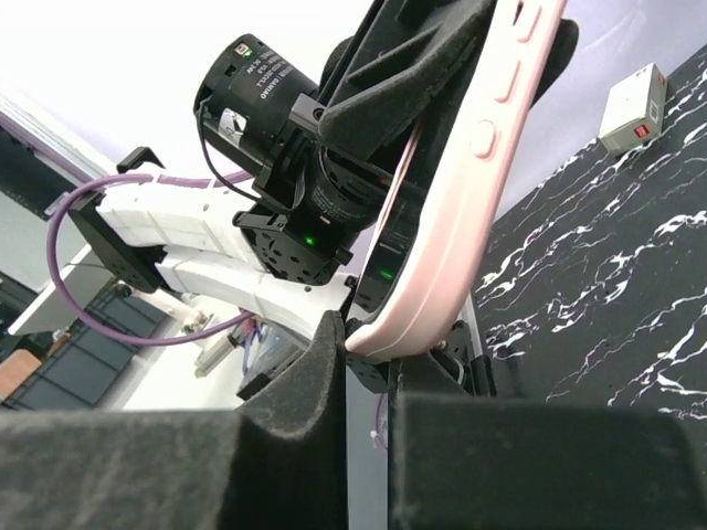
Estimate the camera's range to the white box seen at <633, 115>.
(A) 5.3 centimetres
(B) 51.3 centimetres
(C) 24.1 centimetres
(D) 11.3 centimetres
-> B
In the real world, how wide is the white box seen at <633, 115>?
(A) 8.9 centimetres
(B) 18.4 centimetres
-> A
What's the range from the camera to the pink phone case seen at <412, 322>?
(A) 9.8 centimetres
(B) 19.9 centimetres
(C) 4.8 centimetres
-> A
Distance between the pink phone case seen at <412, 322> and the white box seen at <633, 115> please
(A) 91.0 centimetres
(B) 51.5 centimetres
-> B
